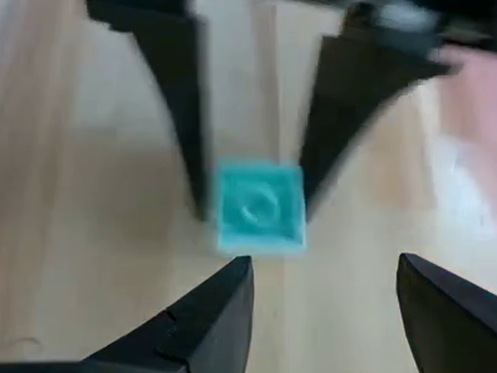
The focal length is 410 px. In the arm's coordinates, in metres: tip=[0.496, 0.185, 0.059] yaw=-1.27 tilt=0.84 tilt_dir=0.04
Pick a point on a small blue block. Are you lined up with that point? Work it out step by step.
Small blue block: at (260, 187)
Where the gripper would land if it went straight down: (277, 323)
Offset right in the image ~ -0.016 m
Offset up in the image ~ 0.039 m
Image right, in the arm's axes = (cos(yaw), sin(yaw)) = (cos(-1.27), sin(-1.27)) = (0.296, -0.955)
Image up, in the arm's axes = (-sin(yaw), cos(yaw)) = (0.955, 0.296)
Move = offset right * image right + offset up * image up = -0.016 * (0.296, -0.955) + 0.039 * (0.955, 0.296) = (0.033, 0.027) m
Goal = tip + move = (0.496, 0.185) + (0.033, 0.027) = (0.529, 0.212) m
Distance to move = sqrt(0.033**2 + 0.027**2) = 0.043 m
Lined up (within 0.02 m)? 0.043 >= 0.02, so no
